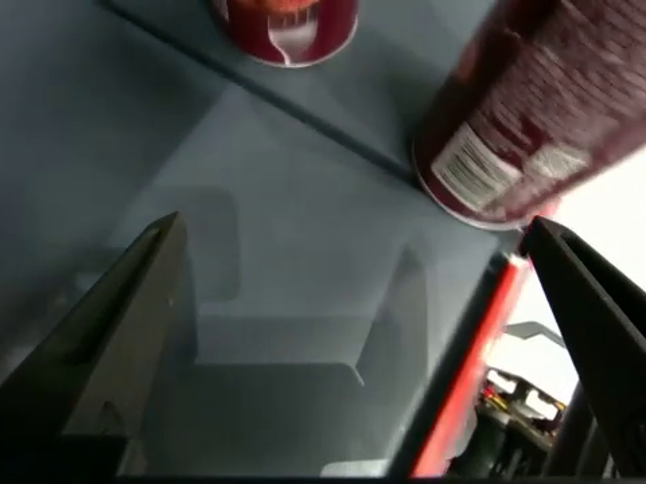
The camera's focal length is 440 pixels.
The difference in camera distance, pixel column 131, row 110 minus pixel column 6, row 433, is 0.126 m.
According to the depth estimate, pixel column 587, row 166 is 0.131 m from the camera.
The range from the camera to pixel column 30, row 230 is 0.169 m.
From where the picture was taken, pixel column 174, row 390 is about 0.156 m away.
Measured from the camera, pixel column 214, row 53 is 0.204 m away.
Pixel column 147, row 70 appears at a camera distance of 0.199 m.
